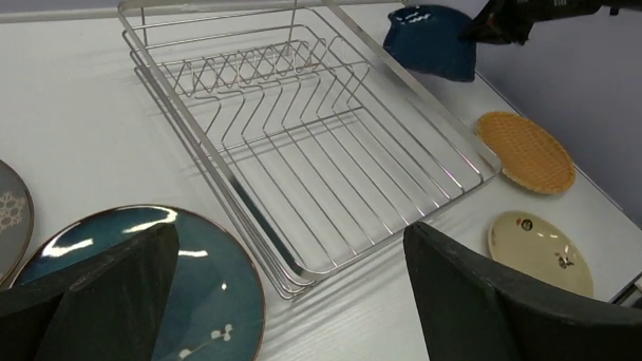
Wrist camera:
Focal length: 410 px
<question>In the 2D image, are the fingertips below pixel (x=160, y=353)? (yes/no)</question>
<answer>no</answer>
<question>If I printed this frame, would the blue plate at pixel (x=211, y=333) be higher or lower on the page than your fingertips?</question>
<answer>lower</answer>
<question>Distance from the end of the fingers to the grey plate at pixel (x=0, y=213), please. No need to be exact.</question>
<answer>366 mm</answer>
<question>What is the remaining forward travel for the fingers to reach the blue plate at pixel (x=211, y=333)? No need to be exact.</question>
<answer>48 mm</answer>
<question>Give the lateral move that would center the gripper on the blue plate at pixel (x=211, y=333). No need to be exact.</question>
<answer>80 mm left</answer>
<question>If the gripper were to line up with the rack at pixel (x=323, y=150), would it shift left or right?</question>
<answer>right</answer>
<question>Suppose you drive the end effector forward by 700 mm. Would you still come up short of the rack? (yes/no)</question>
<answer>no</answer>
